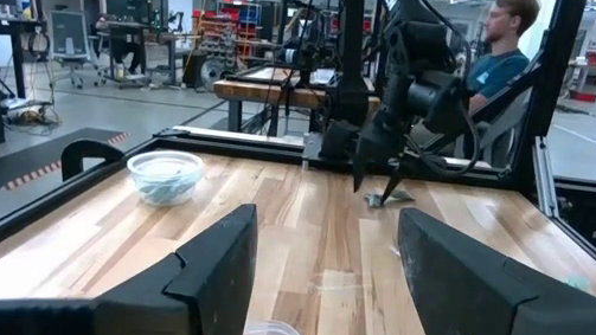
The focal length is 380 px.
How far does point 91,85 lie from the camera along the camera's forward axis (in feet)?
16.66

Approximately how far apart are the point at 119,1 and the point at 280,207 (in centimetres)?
503.5

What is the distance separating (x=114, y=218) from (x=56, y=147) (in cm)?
315.3

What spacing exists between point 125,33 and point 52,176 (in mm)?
2795

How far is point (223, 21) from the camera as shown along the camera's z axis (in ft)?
14.67

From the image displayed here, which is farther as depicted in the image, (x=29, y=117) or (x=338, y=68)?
(x=29, y=117)

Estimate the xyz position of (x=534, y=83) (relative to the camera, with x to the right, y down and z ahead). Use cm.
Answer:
(43.0, -15.3, 68.7)

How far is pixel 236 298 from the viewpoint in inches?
3.46

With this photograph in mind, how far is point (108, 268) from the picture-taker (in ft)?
1.36

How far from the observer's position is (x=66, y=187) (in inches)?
21.74

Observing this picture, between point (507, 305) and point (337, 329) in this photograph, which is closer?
point (507, 305)

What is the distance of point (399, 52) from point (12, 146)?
3544mm

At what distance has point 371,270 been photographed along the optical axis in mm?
455

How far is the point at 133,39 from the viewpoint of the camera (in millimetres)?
4803

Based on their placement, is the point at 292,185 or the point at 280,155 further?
the point at 280,155

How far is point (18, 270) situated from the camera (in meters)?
0.40

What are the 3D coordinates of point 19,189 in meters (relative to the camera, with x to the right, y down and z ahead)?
(-1.750, 0.141, 2.396)

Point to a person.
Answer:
(505, 45)
